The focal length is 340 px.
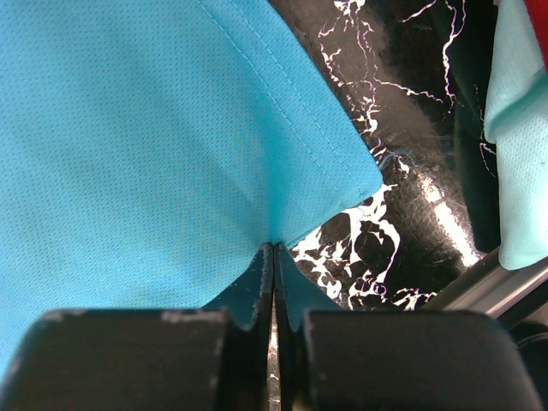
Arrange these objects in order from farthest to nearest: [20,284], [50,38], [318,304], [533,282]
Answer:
[533,282], [20,284], [50,38], [318,304]

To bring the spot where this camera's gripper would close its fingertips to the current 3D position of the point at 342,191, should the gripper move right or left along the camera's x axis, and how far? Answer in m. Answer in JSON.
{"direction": "right", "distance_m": 0.030}

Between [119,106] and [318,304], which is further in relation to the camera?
[119,106]

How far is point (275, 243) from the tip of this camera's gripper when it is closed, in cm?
0.4

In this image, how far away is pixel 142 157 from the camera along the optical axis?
5.07 inches

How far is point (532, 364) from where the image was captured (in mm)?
195

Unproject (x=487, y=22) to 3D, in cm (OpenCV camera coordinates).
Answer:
(8.8, -7.8, 13.8)

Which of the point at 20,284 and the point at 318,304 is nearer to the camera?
the point at 318,304

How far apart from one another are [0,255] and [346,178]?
5.54 inches

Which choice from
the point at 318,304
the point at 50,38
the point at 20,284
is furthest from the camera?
the point at 20,284

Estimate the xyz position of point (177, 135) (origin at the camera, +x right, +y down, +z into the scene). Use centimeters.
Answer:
(-3.8, -2.8, 12.8)

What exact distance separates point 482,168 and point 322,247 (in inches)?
3.59

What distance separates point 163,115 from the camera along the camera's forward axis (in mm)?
124

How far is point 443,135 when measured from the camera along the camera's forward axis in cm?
15.5

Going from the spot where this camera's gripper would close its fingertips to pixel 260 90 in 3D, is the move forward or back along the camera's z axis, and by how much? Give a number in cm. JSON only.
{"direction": "back", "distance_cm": 2.2}

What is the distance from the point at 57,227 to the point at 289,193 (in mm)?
94

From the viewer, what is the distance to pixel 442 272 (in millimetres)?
190

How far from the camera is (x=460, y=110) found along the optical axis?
152 millimetres

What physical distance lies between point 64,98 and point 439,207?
0.17 metres

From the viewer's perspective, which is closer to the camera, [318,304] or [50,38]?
[318,304]

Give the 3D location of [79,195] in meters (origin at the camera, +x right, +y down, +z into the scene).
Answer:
(-0.077, -0.005, 0.129)

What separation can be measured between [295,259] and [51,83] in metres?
0.12

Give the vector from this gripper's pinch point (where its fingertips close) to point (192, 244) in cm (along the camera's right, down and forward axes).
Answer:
(-3.6, -0.4, -0.2)

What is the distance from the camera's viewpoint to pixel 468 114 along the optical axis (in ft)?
0.50

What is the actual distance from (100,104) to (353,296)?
0.15 meters

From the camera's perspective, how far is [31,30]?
104mm

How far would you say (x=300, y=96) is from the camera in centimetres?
13.1
